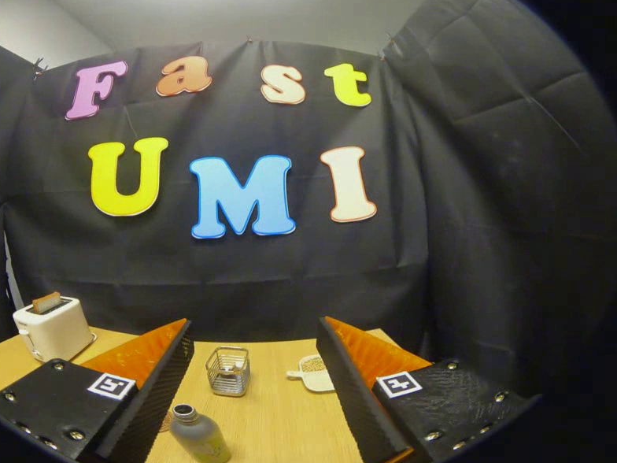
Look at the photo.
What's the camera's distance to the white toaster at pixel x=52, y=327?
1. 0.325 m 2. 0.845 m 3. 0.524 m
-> 1
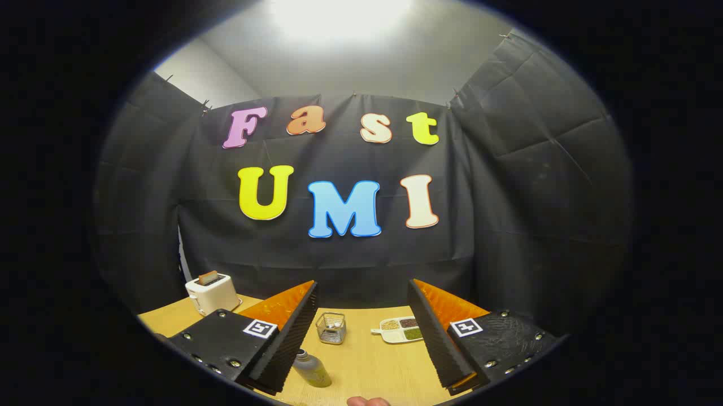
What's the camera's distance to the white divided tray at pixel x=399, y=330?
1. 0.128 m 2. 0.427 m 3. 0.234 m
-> 2
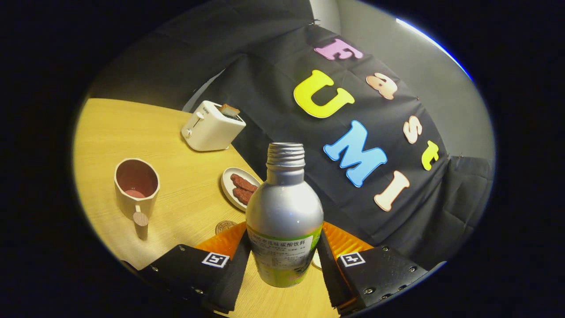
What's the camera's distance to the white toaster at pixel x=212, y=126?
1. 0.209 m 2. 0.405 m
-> 2
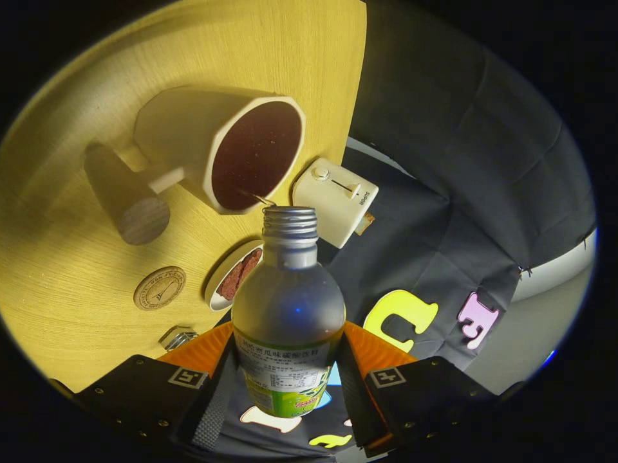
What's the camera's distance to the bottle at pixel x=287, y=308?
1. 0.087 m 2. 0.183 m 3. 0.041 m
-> 1
